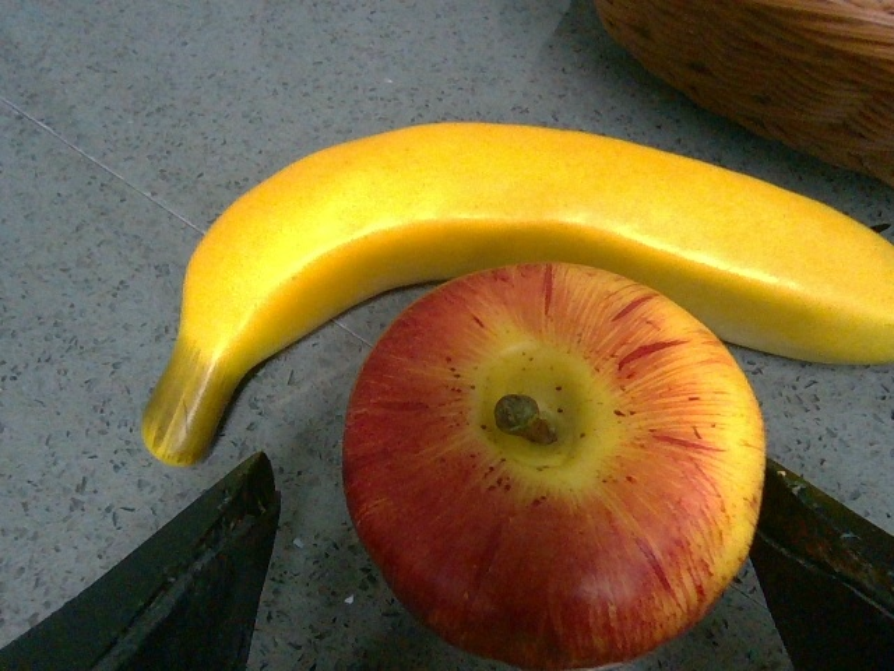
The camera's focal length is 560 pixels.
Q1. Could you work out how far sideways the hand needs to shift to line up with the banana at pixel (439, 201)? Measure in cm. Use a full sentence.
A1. Compared with the fingertips, the banana at pixel (439, 201) sits off to the side by 1.1 cm to the left.

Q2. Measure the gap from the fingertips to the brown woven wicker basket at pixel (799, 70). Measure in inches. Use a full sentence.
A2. The brown woven wicker basket at pixel (799, 70) lies roughly 5.2 in from the fingertips.

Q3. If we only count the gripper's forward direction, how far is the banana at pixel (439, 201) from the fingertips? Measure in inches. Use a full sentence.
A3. The along-axis distance from the fingertips to the banana at pixel (439, 201) works out to 2.1 in.

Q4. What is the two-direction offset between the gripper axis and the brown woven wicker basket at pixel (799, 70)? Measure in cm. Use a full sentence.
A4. Aligning the claw with the brown woven wicker basket at pixel (799, 70) in the gripper's own frame takes 8.3 cm to the right and 5.9 cm up.

